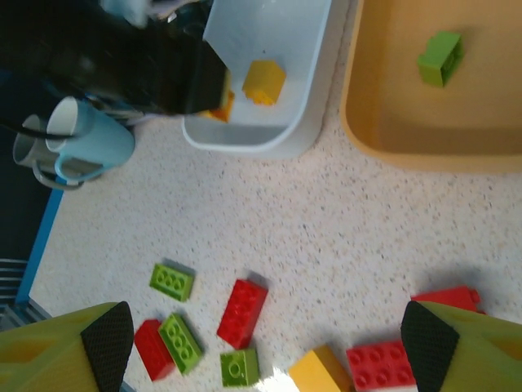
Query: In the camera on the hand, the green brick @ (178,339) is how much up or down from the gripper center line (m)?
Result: 0.239 metres down
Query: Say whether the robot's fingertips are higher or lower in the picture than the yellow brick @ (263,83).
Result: Lower
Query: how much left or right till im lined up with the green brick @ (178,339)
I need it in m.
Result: 0.101 metres to the left
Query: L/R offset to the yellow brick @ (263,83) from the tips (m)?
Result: 0.001 metres to the left
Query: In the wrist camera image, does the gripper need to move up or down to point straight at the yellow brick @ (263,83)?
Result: Up
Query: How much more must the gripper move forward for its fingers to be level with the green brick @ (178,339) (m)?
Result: 0.192 metres
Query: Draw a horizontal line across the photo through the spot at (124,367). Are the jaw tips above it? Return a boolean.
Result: True
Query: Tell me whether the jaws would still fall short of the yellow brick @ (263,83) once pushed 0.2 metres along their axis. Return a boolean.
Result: True
